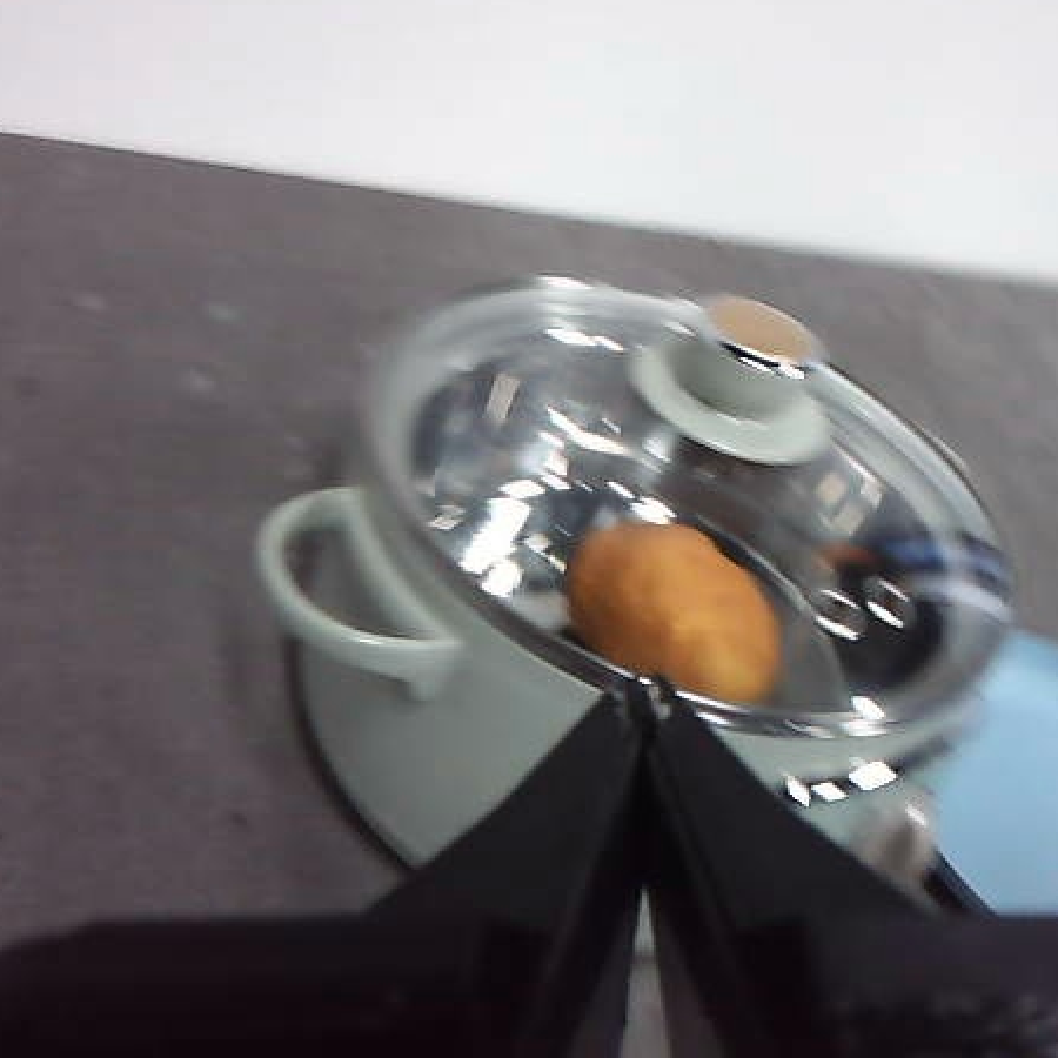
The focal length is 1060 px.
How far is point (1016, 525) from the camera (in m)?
0.697
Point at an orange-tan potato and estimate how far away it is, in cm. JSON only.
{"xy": [661, 605], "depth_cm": 37.2}
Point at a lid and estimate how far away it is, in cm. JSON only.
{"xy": [553, 410], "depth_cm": 44.4}
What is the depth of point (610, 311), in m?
0.454
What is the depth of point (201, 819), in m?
0.369
